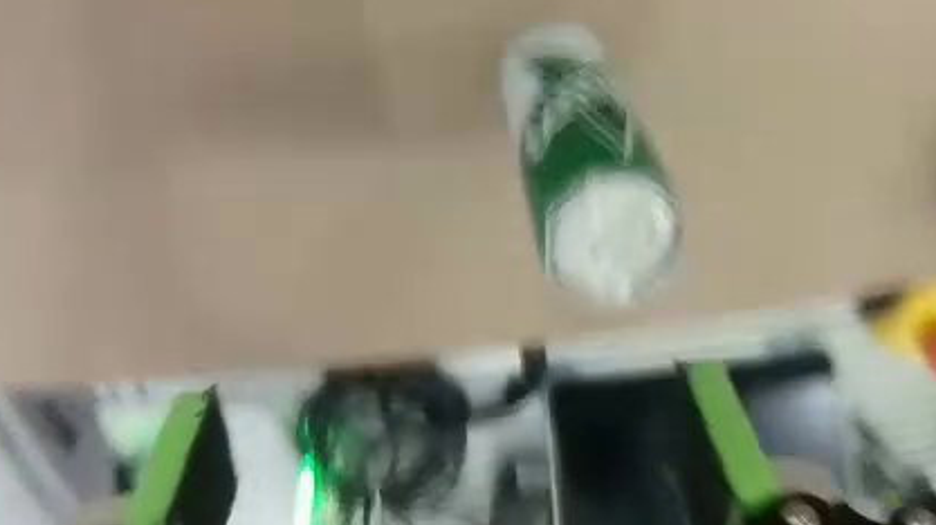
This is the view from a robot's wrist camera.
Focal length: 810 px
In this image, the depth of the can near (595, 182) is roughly 10.1 in.
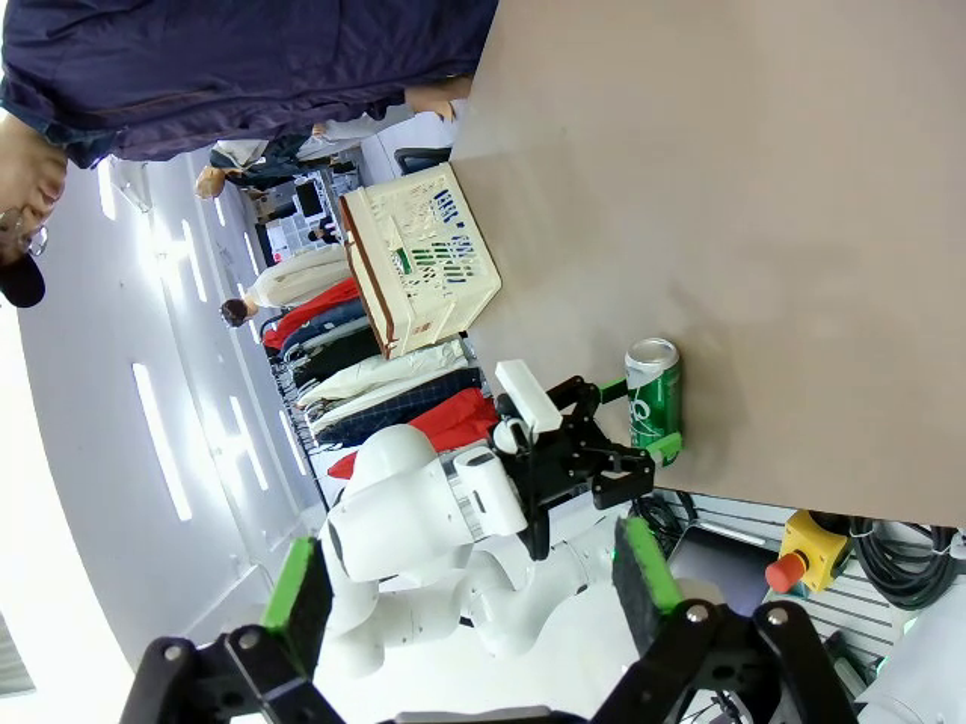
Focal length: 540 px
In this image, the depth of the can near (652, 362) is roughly 19.1 in.
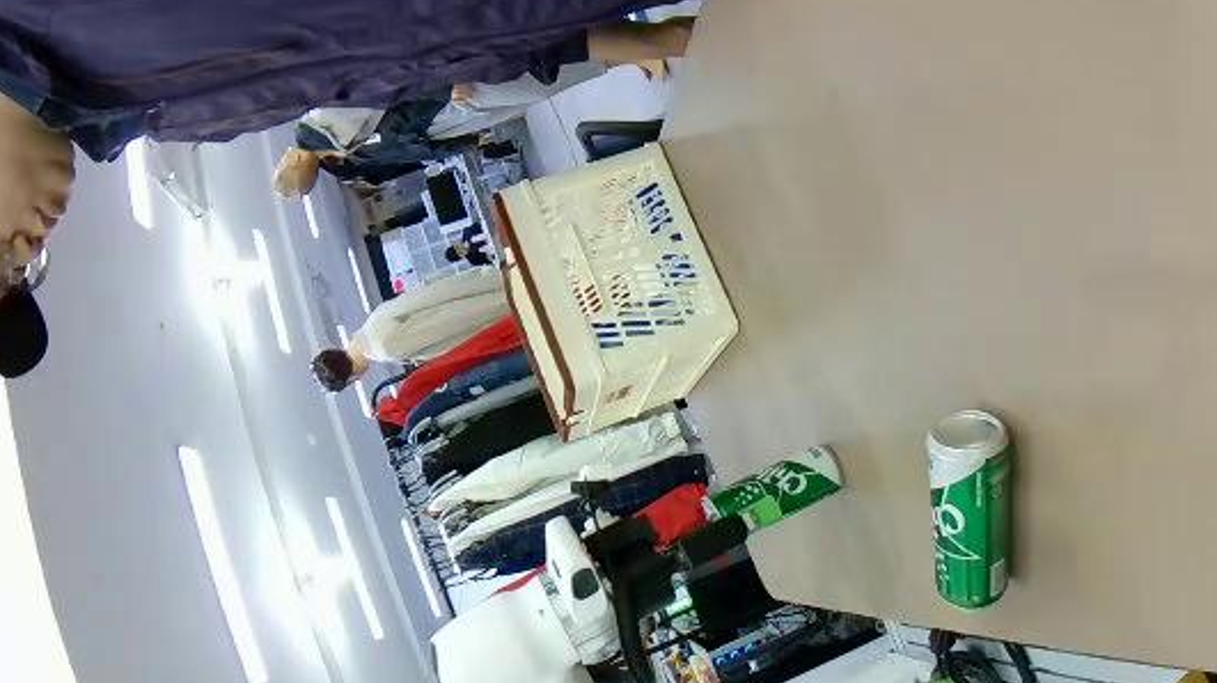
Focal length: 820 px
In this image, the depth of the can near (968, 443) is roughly 20.3 in.
